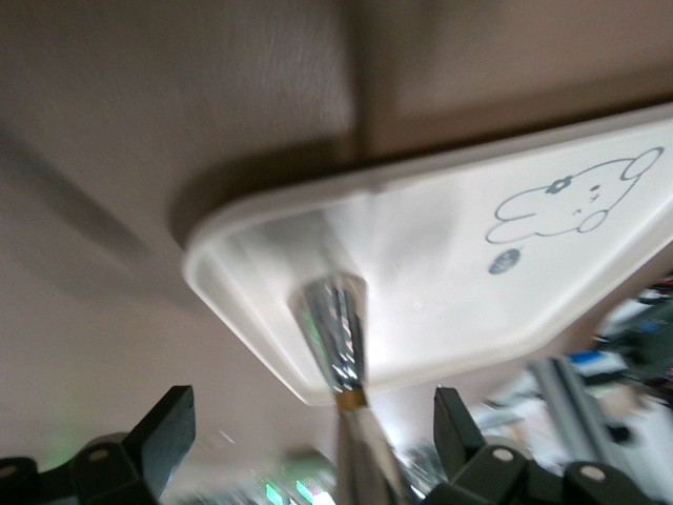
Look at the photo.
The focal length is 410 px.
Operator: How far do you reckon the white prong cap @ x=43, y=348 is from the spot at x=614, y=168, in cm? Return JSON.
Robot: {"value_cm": null}
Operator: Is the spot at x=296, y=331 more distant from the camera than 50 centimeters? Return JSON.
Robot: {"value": false}
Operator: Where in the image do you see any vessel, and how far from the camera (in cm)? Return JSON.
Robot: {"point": [335, 337], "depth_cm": 18.1}
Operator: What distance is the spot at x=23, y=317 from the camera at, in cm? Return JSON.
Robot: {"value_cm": 16.4}
